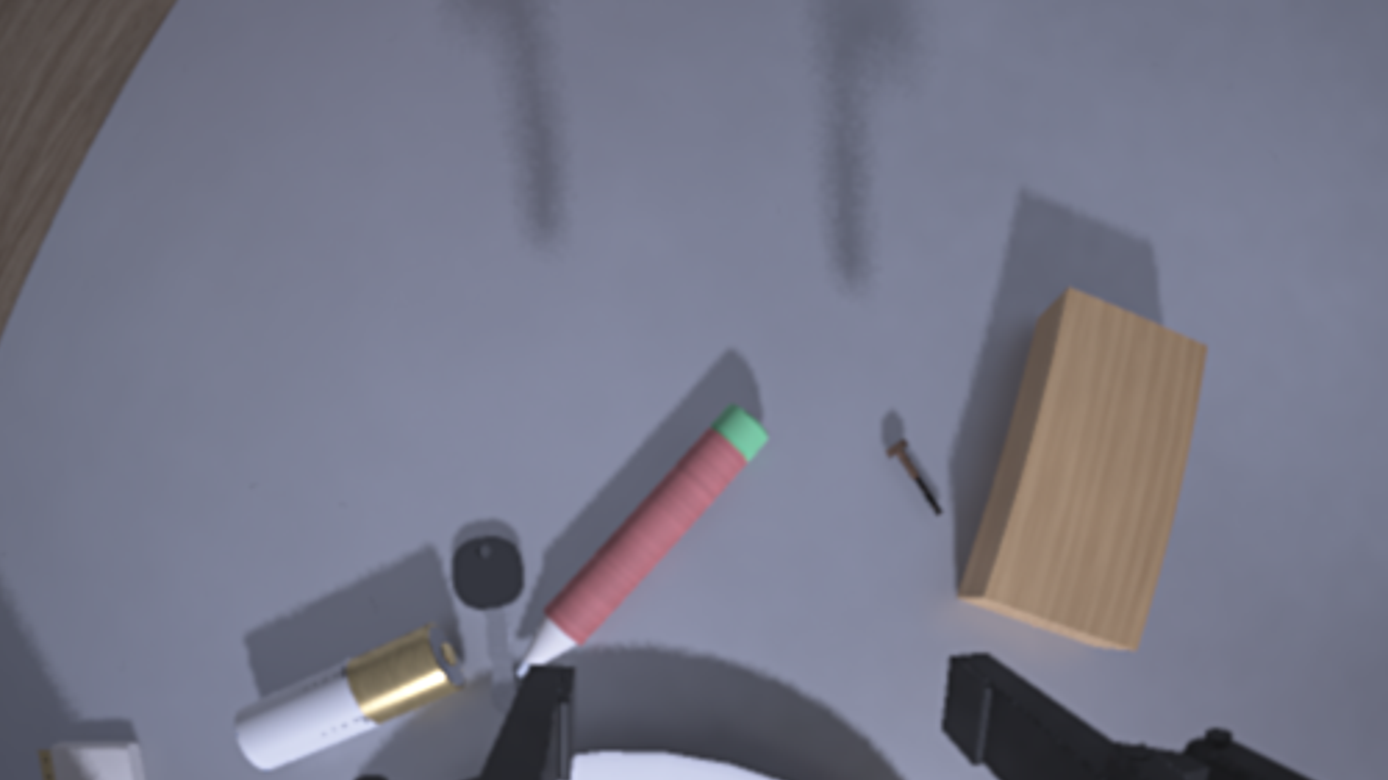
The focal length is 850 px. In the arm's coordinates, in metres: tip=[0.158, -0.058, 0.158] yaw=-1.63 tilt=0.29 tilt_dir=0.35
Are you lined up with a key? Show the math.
Key: pixel (492, 598)
Spot straight below the gripper: (751, 666)
Offset right in the picture ≈ -0.073 m
Offset up in the picture ≈ 0.019 m
Picture right, in the arm's axes = (cos(yaw), sin(yaw)) = (cos(-1.63), sin(-1.63)) = (-0.059, -0.998)
Picture up, in the arm's axes = (-sin(yaw), cos(yaw)) = (0.998, -0.059)
Move = offset right × picture right + offset up × picture up = -0.073 × (-0.059, -0.998) + 0.019 × (0.998, -0.059) = (0.023, 0.072) m
Goal = tip + move = (0.158, -0.058) + (0.023, 0.072) = (0.181, 0.014) m
Length of the move = √(0.023² + 0.072²) = 0.076 m
Lined up (within 0.02 m)? 0.076 ≥ 0.02, so no
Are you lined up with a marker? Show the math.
Marker: pixel (648, 534)
Spot straight below the gripper: (751, 666)
Offset right in the picture ≈ -0.028 m
Offset up in the picture ≈ 0.036 m
Picture right, in the arm's axes = (cos(yaw), sin(yaw)) = (cos(-1.63), sin(-1.63)) = (-0.059, -0.998)
Picture up, in the arm's axes = (-sin(yaw), cos(yaw)) = (0.998, -0.059)
Move = offset right × picture right + offset up × picture up = -0.028 × (-0.059, -0.998) + 0.036 × (0.998, -0.059) = (0.038, 0.026) m
Goal = tip + move = (0.158, -0.058) + (0.038, 0.026) = (0.196, -0.032) m
Length of the move = √(0.038² + 0.026²) = 0.046 m
Lined up (within 0.02 m)? 0.046 ≥ 0.02, so no
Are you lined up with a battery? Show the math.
Battery: pixel (351, 698)
Spot straight below the gripper: (751, 666)
Offset right in the picture ≈ -0.110 m
Offset up in the picture ≈ -0.011 m
Picture right, in the arm's axes = (cos(yaw), sin(yaw)) = (cos(-1.63), sin(-1.63)) = (-0.059, -0.998)
Picture up, in the arm's axes = (-sin(yaw), cos(yaw)) = (0.998, -0.059)
Move = offset right × picture right + offset up × picture up = -0.110 × (-0.059, -0.998) + (-0.011) × (0.998, -0.059) = (-0.004, 0.110) m
Goal = tip + move = (0.158, -0.058) + (-0.004, 0.110) = (0.154, 0.052) m
Length of the move = √((-0.004)² + 0.110²) = 0.110 m
Lined up (within 0.02 m)? 0.110 ≥ 0.02, so no
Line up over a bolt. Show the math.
Bolt: pixel (914, 473)
Spot straight below the gripper: (751, 666)
Offset right in the picture ≈ 0.047 m
Offset up in the picture ≈ 0.053 m
Picture right, in the arm's axes = (cos(yaw), sin(yaw)) = (cos(-1.63), sin(-1.63)) = (-0.059, -0.998)
Picture up, in the arm's axes = (-sin(yaw), cos(yaw)) = (0.998, -0.059)
Move = offset right × picture right + offset up × picture up = 0.047 × (-0.059, -0.998) + 0.053 × (0.998, -0.059) = (0.050, -0.050) m
Goal = tip + move = (0.158, -0.058) + (0.050, -0.050) = (0.208, -0.108) m
Length of the move = √(0.050² + (-0.050)²) = 0.071 m
Lined up to begin with (within 0.02 m)? 0.071 ≥ 0.02, so no
